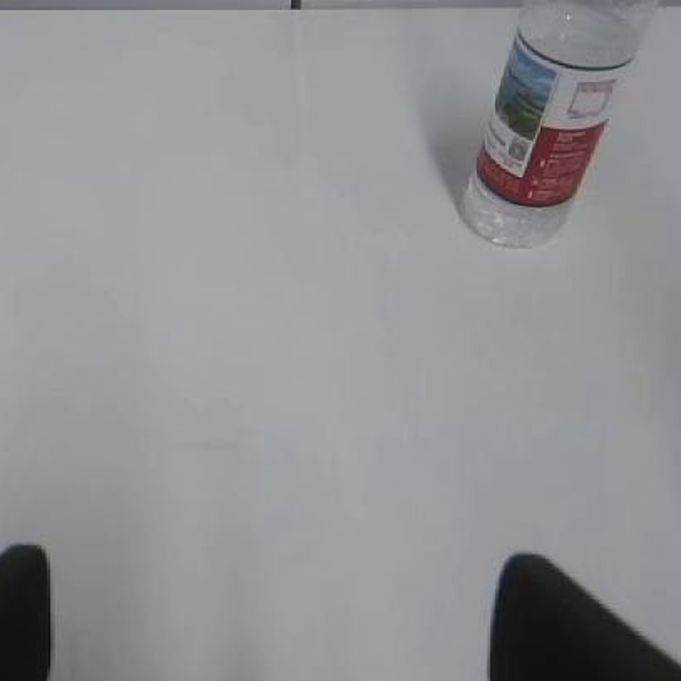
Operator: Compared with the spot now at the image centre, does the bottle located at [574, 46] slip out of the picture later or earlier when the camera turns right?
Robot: later
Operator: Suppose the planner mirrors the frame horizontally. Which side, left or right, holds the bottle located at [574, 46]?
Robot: left
